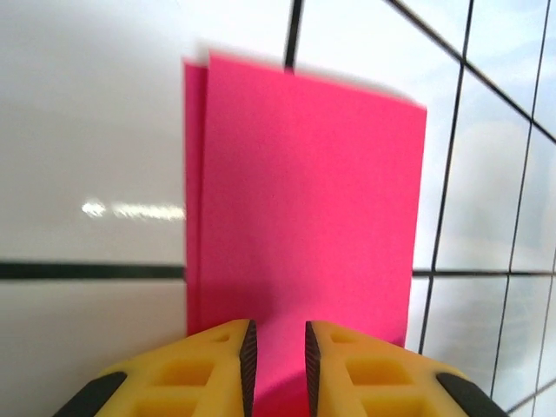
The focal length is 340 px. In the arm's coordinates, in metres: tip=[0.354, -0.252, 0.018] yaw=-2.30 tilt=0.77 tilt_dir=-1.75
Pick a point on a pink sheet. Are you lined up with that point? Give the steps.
Pink sheet: at (307, 174)
Where the gripper would land if it went straight down: (262, 325)
Error right in the picture ~ 0.017 m
Error up in the picture ~ 0.044 m
Picture right, in the arm's axes = (cos(yaw), sin(yaw)) = (cos(-2.30), sin(-2.30)) = (-0.666, -0.746)
Picture up, in the arm's axes = (-sin(yaw), cos(yaw)) = (0.746, -0.666)
Move = error right * picture right + error up * picture up = 0.017 * (-0.666, -0.746) + 0.044 * (0.746, -0.666) = (0.022, -0.042) m
Target = tip + move = (0.354, -0.252) + (0.022, -0.042) = (0.376, -0.294) m
Distance to move = sqrt(0.022**2 + (-0.042)**2) = 0.047 m
Lined up (within 0.02 m)? 0.047 >= 0.02, so no
